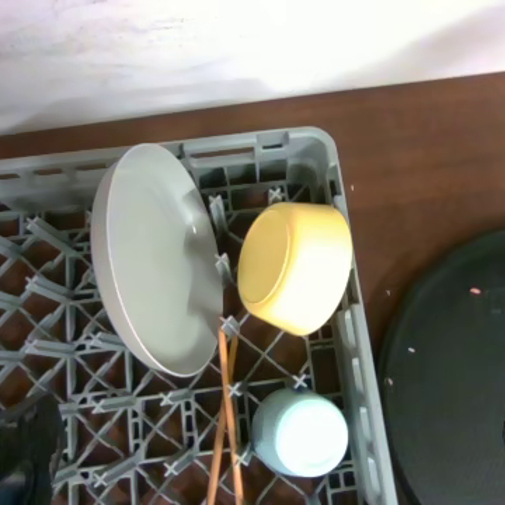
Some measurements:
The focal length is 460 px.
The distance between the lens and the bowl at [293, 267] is 34.7 cm.
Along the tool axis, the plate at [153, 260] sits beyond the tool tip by 27.1 cm.
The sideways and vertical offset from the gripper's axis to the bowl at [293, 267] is 0.5 cm to the right and 9.0 cm down.
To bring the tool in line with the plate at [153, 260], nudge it left.
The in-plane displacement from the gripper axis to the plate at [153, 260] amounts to 11.2 cm to the left and 10.2 cm down.
